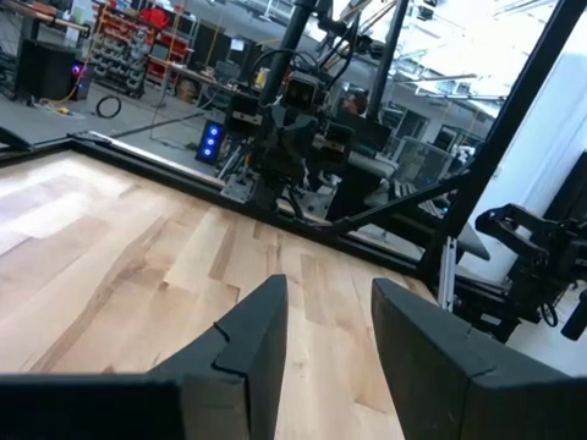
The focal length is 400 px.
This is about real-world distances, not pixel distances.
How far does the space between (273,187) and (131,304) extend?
1.383 ft

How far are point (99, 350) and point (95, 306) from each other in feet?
0.188

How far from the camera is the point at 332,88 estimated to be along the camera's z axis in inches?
25.16

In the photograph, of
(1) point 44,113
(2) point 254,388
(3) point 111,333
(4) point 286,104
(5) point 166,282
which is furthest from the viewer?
(1) point 44,113

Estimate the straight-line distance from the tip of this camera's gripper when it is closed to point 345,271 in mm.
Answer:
588

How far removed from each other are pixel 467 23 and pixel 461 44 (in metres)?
0.200

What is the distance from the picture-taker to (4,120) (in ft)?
9.185

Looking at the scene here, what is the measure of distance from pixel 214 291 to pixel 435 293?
1.581 feet

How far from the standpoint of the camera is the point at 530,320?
33.30 inches

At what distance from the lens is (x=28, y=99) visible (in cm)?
334.1

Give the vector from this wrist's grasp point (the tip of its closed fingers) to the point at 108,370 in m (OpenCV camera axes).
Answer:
(-0.154, 0.097, 0.194)

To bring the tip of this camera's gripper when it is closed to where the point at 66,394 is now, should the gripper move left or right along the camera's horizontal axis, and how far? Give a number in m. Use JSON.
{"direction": "left", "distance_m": 0.031}

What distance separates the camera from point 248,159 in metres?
0.722

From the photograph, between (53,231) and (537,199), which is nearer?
(53,231)

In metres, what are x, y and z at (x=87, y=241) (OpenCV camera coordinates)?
(-0.237, 0.025, 0.454)

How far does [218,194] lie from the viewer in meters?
0.744

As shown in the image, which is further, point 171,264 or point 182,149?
point 182,149

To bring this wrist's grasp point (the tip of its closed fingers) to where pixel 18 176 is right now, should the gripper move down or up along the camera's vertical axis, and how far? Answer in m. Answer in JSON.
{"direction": "up", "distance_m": 0.079}

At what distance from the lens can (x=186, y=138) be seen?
3924 mm

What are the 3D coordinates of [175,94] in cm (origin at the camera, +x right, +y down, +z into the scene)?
(-137.4, -145.9, 461.3)

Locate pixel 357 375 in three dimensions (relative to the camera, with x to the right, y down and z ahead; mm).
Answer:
(68, 166, 420)

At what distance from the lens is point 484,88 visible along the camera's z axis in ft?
13.680

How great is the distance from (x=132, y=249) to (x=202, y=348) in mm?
448

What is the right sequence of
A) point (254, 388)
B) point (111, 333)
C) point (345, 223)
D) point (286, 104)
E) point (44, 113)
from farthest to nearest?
point (44, 113) > point (345, 223) > point (286, 104) > point (111, 333) > point (254, 388)

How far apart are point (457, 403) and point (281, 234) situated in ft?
2.212

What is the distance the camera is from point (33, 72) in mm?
3284
